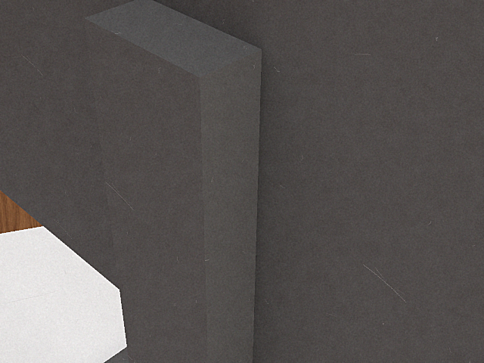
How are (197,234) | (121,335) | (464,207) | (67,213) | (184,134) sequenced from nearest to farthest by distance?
1. (464,207)
2. (184,134)
3. (197,234)
4. (67,213)
5. (121,335)

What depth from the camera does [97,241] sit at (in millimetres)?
367

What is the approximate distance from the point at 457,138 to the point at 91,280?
396mm

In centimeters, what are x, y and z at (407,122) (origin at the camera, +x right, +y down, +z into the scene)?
(4.3, -1.5, 18.9)

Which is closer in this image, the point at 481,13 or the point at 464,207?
the point at 481,13

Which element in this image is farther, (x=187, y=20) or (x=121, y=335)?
(x=121, y=335)

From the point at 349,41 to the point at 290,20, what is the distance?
21mm

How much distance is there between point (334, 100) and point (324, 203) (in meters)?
0.037

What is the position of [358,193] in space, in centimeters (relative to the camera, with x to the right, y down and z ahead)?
(3.4, 0.4, 21.4)

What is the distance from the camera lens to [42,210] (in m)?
0.403

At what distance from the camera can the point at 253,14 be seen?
0.213 meters

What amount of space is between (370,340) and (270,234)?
50mm

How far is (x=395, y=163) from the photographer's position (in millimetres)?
198

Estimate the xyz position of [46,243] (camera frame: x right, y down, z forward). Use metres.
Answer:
(-0.153, 0.048, 0.562)

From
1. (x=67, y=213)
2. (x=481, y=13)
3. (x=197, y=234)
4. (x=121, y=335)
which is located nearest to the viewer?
(x=481, y=13)

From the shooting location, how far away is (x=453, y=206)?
190 mm

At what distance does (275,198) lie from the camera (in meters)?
0.244

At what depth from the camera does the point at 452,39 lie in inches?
6.63

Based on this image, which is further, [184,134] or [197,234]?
[197,234]

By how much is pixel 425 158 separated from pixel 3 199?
1758 mm

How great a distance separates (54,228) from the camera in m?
0.402

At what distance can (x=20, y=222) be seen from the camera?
174.9 centimetres

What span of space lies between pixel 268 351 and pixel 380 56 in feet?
0.484
